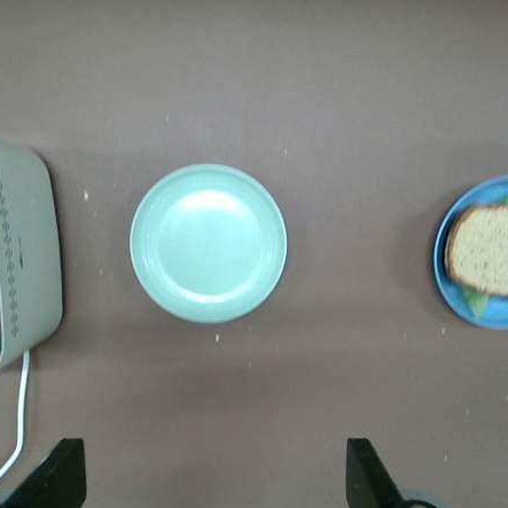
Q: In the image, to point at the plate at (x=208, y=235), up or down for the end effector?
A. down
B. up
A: B
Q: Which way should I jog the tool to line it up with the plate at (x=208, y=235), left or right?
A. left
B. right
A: A
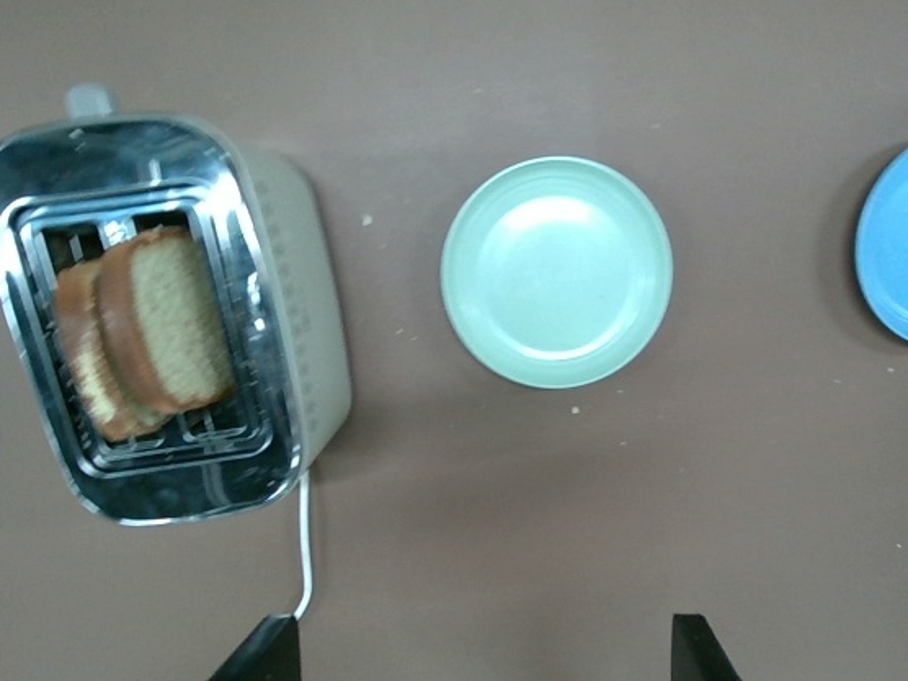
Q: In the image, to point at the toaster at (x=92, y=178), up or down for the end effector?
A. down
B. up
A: B
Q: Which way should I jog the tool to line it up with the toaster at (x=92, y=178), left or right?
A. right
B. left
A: B
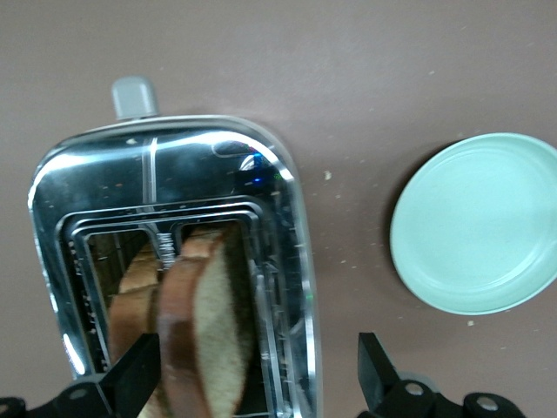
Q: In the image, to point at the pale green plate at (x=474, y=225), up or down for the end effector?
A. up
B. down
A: A
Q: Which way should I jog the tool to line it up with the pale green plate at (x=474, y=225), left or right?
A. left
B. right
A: B
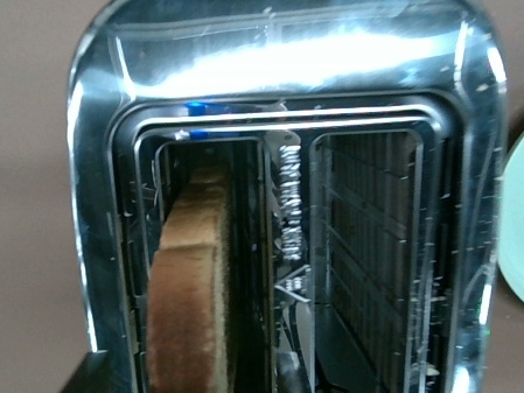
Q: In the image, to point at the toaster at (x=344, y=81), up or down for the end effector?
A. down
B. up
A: B
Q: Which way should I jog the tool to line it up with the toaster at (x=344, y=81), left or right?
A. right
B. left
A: A
